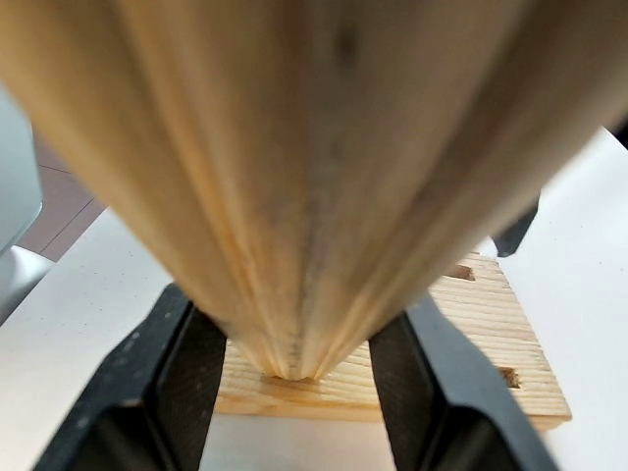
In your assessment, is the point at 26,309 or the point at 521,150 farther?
the point at 26,309

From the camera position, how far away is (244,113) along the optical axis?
0.035 meters

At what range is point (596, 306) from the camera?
25.3 cm

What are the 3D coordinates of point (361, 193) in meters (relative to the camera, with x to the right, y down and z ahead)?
(0.007, -0.008, 0.042)

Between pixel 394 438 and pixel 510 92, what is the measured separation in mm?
70

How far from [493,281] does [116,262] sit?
25.3 cm

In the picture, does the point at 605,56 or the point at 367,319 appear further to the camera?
the point at 367,319

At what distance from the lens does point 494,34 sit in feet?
0.098

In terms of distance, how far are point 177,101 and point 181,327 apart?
4.5 cm

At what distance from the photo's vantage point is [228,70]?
3.2 cm

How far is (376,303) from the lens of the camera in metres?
0.062

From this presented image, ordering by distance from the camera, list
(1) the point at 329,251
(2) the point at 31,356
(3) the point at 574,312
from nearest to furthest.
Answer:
(1) the point at 329,251, (2) the point at 31,356, (3) the point at 574,312

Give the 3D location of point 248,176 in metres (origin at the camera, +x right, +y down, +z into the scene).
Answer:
(-0.008, -0.010, 0.040)

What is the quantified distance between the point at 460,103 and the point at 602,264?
0.371 metres

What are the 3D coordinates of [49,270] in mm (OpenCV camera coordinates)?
(-175, 12, 201)

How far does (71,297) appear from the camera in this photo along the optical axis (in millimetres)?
192

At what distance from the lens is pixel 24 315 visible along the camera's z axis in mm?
180

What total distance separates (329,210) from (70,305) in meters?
0.215

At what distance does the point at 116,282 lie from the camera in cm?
20.3

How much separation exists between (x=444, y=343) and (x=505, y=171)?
0.117ft

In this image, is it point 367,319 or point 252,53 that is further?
point 367,319

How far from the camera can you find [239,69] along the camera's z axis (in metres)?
0.032

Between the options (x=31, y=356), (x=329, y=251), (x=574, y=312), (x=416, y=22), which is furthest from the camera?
(x=574, y=312)
